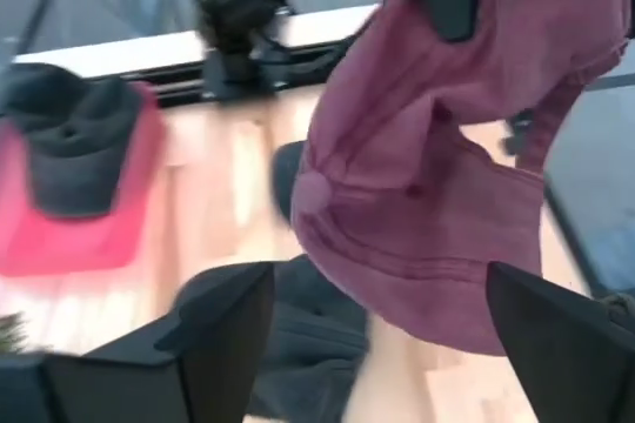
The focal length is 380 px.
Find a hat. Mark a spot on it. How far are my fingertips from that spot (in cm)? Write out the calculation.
Where the fingertips would meet: pixel (384, 281), depth ≈ 11.0 cm
Hat: pixel (72, 115), depth ≈ 47.7 cm
Forward = object depth − fingertip depth = 47.7 − 11.0 = 36.7 cm
Right of the fingertips ≈ -36.0 cm
Down from the fingertips ≈ -14.5 cm
Distance = √(forward² + right² + down²) = √(36.7² + (-36.0)² + (-14.5)²) = 53.4 cm
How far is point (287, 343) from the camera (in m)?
0.345
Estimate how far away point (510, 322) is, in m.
0.093
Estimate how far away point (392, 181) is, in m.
0.167
